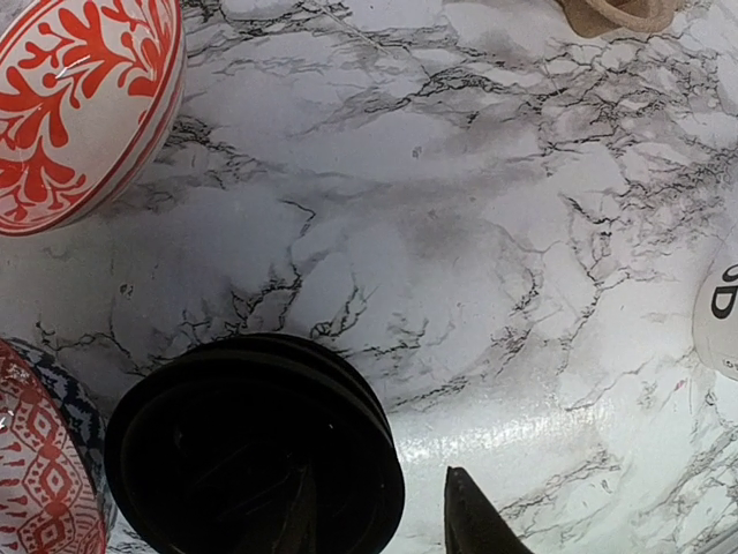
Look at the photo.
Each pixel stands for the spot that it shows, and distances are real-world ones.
range the point at 63,458 to the point at 567,341:
0.232 metres
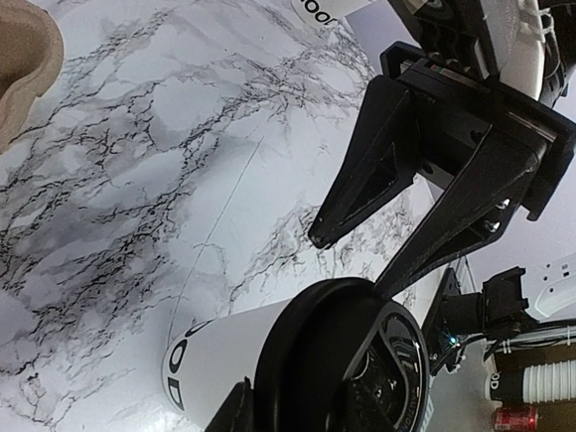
range the point at 418,369 to the point at 450,177:
0.094 metres
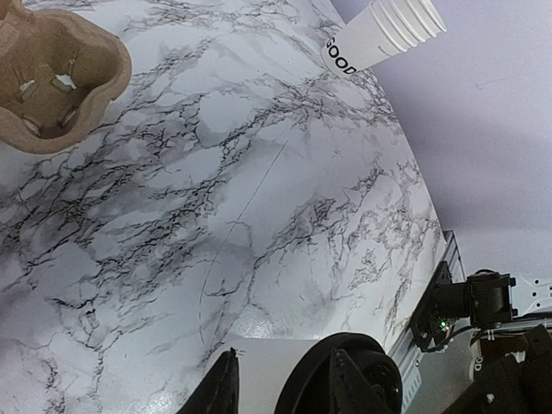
range the point at 177,40 to the point at 153,347:
0.270 metres
